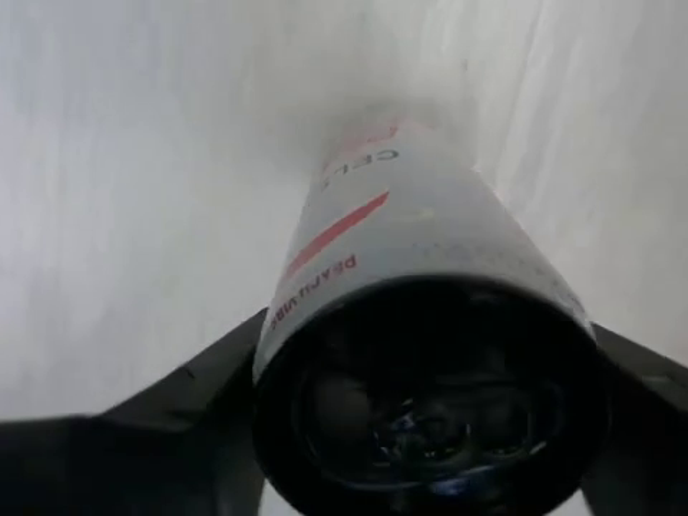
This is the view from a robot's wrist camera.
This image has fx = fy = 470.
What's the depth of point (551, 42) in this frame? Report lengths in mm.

190

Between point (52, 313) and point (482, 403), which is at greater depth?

point (52, 313)

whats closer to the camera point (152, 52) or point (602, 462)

point (602, 462)

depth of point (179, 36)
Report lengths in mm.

198

